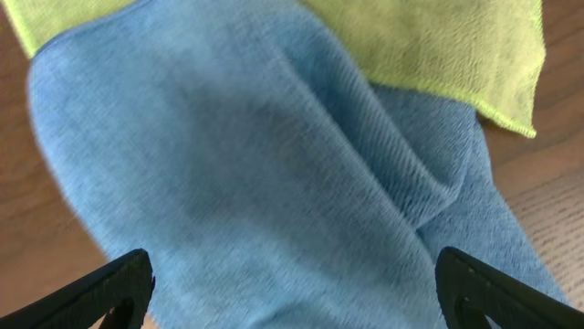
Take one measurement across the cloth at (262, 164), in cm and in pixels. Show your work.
True span ≈ 19.2 cm
Opposite edges: (48, 164), (488, 164)
Apparent span = 488 − 48 = 440 px
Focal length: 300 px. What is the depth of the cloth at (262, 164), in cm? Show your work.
Distance = focal length × true span ÷ apparent span = 300 × 19.2 ÷ 440 = 13.1 cm
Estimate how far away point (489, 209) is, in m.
0.132
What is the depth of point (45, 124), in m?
0.117
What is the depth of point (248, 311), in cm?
13.1
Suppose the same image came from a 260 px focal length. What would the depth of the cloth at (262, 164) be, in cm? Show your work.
Distance = focal length × true span ÷ apparent span = 260 × 19.2 ÷ 440 = 11.3 cm
